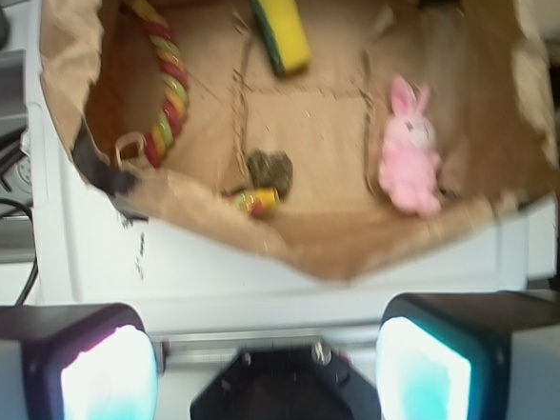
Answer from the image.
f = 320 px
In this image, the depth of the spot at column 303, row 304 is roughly 25.3 centimetres.
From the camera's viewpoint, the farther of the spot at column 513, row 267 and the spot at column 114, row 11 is the spot at column 513, row 267.
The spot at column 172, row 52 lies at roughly 23.4 centimetres from the camera.
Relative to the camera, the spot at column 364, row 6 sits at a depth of 26.0 centimetres.
